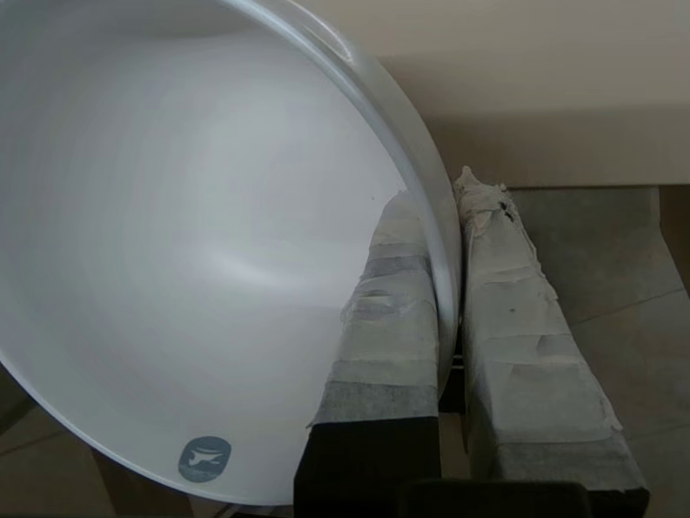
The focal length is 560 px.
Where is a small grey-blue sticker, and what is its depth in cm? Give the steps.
Pixel: (204, 457)
Opposite edges: (182, 450), (224, 467)
Size in pixels = √((224 - 182)² + (467 - 450)²) = 45 px
Actual size ≈ 1.3 cm
Depth = focal length · actual size / size in pixels = 560 · 1.3 / 45 = 16.2 cm
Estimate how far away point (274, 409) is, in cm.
16.0
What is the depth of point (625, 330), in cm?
121.9
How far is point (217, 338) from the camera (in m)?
0.17
